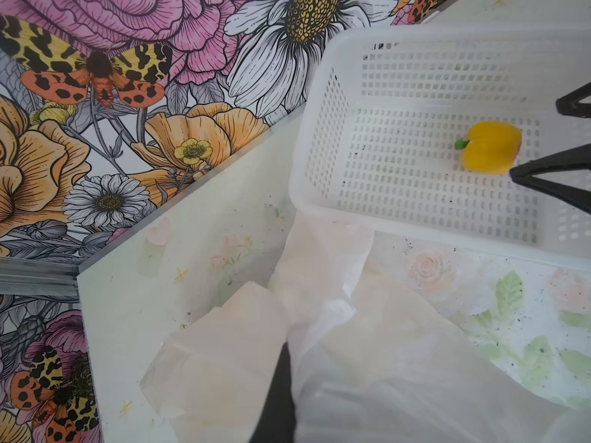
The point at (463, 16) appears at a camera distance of 43.0 cm.
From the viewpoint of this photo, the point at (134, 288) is 45.5 cm away.
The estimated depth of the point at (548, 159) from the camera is 20.1 cm.
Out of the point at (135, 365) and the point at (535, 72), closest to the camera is the point at (535, 72).
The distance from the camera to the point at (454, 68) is 34.0 cm.
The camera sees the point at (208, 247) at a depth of 43.9 cm.
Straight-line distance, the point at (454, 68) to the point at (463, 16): 18.2 cm.
